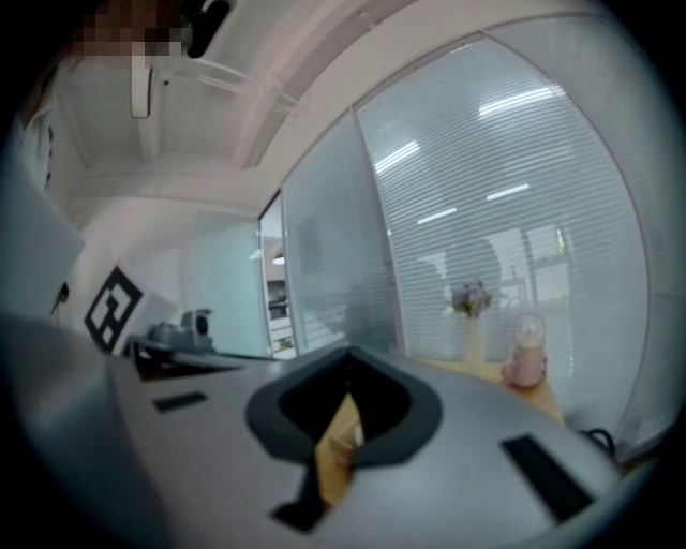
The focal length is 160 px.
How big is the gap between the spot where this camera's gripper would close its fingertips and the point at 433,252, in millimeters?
623

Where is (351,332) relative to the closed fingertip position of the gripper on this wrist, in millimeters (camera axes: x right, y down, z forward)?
(31, 300, 792)

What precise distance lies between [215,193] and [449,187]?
2790mm

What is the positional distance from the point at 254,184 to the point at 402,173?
2.602m

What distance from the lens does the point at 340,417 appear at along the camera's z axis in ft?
1.114

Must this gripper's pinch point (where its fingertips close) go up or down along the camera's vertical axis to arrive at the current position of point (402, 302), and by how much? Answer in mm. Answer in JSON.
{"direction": "down", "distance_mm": 87}

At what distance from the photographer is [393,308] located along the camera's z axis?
28.38 inches

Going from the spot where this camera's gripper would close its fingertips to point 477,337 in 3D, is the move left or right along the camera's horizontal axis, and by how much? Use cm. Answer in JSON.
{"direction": "right", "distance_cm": 38.4}

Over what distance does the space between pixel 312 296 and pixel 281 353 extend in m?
1.550

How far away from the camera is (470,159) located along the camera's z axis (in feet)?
1.514

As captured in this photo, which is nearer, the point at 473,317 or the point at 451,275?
the point at 473,317

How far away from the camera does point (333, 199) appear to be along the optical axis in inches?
39.21

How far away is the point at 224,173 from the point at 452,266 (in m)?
3.144

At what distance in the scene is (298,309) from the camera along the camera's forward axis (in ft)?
4.256

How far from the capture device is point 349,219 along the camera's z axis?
905 mm

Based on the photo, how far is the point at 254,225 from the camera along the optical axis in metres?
2.118

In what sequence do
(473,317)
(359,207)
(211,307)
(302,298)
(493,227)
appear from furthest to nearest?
(211,307), (302,298), (359,207), (493,227), (473,317)

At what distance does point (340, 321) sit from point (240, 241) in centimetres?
184.7

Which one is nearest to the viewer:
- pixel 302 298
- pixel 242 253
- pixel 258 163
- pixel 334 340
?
pixel 334 340

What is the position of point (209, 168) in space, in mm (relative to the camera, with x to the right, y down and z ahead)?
(-2130, -1597, 1806)

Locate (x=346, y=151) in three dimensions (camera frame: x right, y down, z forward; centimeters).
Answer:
(-0.1, -78.6, 91.9)

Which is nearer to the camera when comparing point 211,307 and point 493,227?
point 493,227

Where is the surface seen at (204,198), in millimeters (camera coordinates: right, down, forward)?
(-2004, -1024, 1724)

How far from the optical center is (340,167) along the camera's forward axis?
95.7 centimetres

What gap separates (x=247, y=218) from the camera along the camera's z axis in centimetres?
206.0

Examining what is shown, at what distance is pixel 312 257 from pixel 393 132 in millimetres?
935

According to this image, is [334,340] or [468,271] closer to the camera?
[468,271]
